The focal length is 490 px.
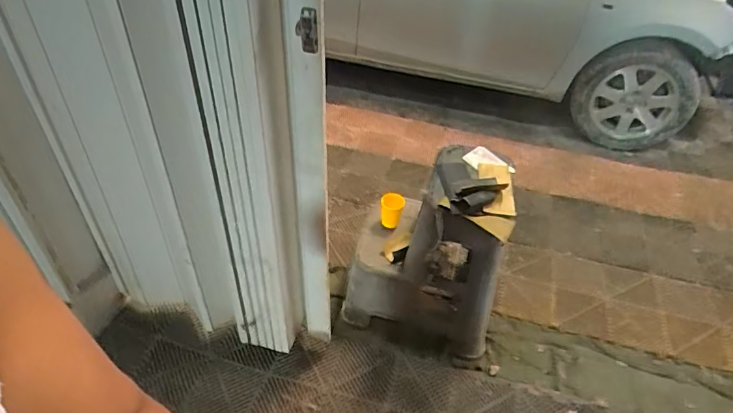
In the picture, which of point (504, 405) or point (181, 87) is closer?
point (181, 87)

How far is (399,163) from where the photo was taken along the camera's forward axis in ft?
8.32

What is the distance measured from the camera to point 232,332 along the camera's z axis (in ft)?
5.25

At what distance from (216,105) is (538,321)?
1.41 metres

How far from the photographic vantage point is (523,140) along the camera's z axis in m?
2.80

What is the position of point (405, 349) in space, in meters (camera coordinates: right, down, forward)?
(0.129, 0.476, 1.634)

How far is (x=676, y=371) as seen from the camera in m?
1.67

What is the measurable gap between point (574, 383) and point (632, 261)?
702mm

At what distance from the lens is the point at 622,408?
5.158 ft

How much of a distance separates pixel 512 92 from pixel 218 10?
2149mm

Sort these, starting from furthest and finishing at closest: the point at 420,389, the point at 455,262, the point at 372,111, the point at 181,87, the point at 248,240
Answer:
the point at 372,111
the point at 455,262
the point at 420,389
the point at 248,240
the point at 181,87

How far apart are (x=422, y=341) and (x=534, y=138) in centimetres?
159.6

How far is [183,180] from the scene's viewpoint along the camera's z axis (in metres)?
1.21

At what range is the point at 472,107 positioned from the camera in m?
2.75

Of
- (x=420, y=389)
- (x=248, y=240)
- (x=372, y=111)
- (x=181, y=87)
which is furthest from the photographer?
(x=372, y=111)

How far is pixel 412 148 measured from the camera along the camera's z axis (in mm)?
2494

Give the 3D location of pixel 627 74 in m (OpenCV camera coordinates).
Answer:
(1.307, -0.659, 2.453)

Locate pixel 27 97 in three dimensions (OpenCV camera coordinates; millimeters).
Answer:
(-817, -262, 1180)

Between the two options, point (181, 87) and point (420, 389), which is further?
point (420, 389)

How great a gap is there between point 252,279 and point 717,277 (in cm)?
185.8

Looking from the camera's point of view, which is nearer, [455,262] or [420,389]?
[420,389]

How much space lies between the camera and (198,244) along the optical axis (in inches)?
53.52

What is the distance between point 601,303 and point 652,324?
18.1 cm
